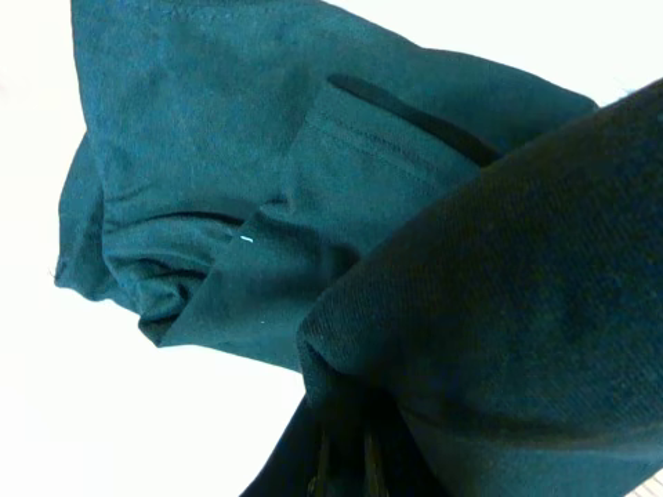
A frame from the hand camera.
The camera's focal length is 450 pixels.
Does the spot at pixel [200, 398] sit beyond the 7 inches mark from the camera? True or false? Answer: true
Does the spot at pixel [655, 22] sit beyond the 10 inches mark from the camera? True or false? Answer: false
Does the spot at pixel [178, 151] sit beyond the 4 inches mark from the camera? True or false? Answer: true
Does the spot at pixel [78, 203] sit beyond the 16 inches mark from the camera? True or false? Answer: false
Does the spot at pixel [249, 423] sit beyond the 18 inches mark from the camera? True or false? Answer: false
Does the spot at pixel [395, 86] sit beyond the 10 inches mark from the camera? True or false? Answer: false
